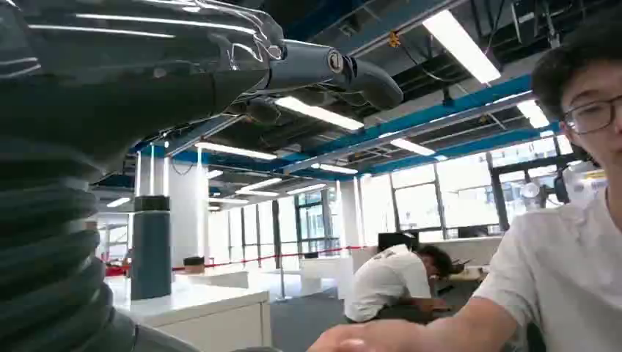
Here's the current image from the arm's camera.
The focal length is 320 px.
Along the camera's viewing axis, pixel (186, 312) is 45.0 centimeters out.
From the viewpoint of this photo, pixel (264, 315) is 52.4 centimeters away.
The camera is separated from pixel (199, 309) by 46.3 centimeters.
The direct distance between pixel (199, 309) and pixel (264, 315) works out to 11.0 centimeters.
